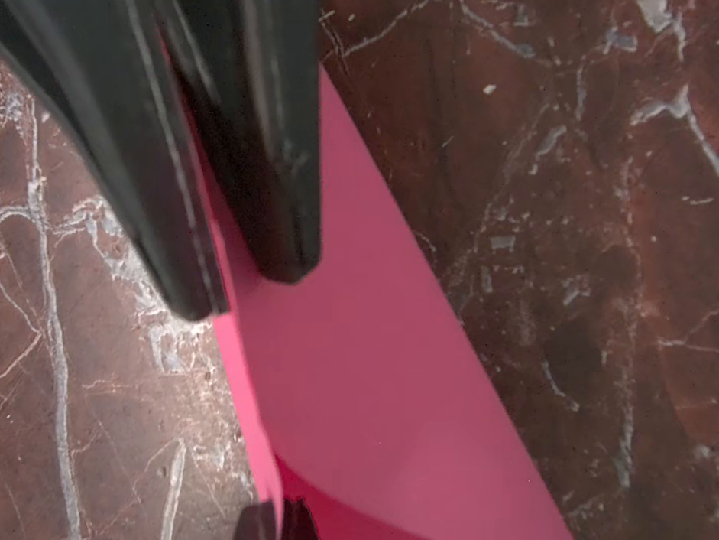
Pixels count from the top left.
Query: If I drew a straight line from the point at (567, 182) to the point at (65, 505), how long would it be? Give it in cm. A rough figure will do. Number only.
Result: 21
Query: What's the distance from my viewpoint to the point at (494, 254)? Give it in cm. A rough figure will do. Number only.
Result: 17
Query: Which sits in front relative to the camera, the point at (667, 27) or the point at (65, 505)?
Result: point at (667, 27)
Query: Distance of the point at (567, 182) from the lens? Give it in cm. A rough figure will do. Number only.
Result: 17
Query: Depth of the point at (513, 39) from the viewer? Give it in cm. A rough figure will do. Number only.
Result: 17
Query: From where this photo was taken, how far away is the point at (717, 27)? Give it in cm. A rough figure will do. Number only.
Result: 16
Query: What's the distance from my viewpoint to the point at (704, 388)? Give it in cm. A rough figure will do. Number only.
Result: 17
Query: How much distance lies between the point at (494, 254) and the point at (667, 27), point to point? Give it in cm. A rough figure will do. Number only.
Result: 8
